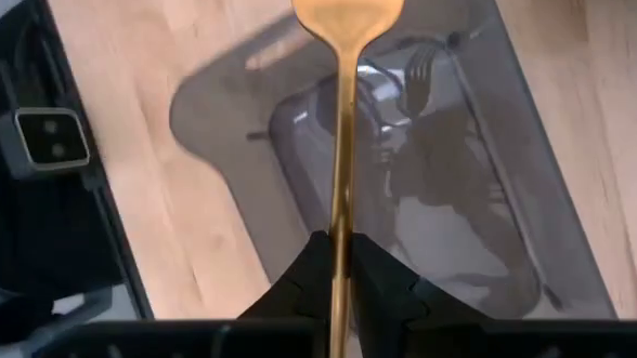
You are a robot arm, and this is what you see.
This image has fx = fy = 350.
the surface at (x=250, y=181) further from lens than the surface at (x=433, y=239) yep
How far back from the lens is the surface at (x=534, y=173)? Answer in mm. 185
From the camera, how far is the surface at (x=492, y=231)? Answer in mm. 195
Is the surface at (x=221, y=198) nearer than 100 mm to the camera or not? nope
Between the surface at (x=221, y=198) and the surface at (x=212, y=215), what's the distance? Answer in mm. 16
